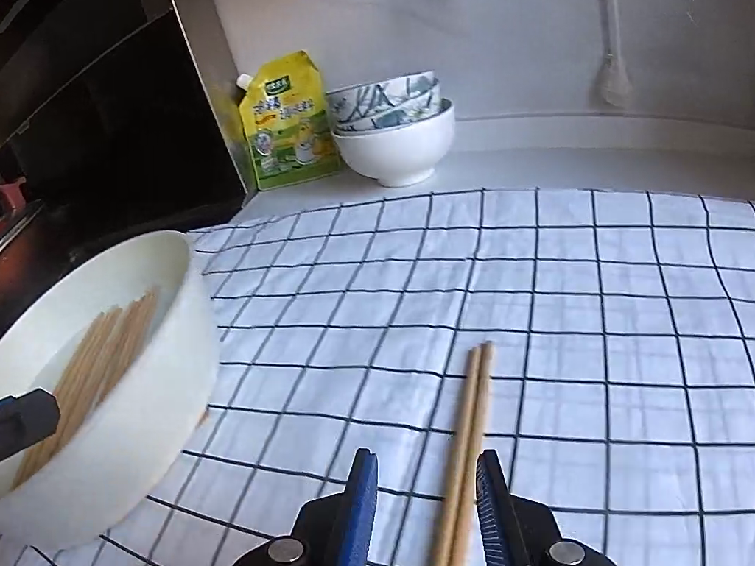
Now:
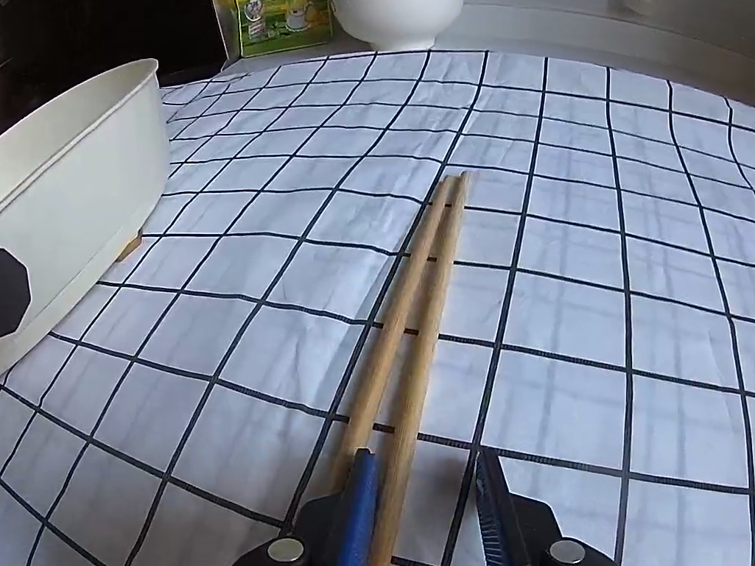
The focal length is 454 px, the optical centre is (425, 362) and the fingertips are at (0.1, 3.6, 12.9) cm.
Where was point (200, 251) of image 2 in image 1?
[266, 427]
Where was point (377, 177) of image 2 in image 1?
[402, 351]
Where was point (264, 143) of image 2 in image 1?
[300, 309]
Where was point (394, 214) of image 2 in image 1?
[420, 391]
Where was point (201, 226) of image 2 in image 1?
[261, 401]
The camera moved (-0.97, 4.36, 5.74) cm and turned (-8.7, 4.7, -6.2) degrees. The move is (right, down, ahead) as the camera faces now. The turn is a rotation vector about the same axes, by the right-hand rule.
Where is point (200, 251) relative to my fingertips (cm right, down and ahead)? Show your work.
In image 1: (266, 427)
Lens distortion: too large to triangulate
Estimated depth ≈ 19.9 cm
Right of the camera ≈ -11.1 cm
Down from the camera ≈ -5.5 cm
Offset = (right, down, depth) - fingertips = (-11.1, -5.5, 19.9) - (0.1, 3.6, 12.9) = (-11.2, -9.1, 7.0) cm
Would closing now pinch that exact spot? no
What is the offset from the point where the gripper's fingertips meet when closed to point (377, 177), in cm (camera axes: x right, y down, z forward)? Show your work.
In image 1: (402, 351)
Lens distortion: too large to triangulate
Estimated depth ≈ 22.1 cm
Right of the camera ≈ -2.5 cm
Down from the camera ≈ -9.6 cm
Offset = (right, down, depth) - fingertips = (-2.5, -9.6, 22.1) - (0.1, 3.6, 12.9) = (-2.6, -13.2, 9.2) cm
Would closing now pinch that exact spot? no
